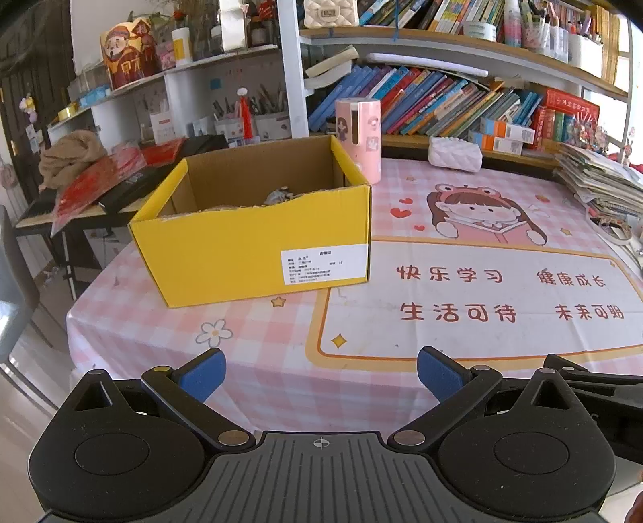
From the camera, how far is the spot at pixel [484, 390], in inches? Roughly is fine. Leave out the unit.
3
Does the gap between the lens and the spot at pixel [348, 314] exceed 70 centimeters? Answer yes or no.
no
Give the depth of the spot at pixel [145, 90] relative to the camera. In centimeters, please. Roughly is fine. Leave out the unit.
88
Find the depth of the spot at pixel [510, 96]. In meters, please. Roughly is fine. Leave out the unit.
0.56
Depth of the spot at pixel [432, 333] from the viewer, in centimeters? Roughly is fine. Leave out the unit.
27
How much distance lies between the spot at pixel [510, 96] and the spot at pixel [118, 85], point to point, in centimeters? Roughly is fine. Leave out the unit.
116
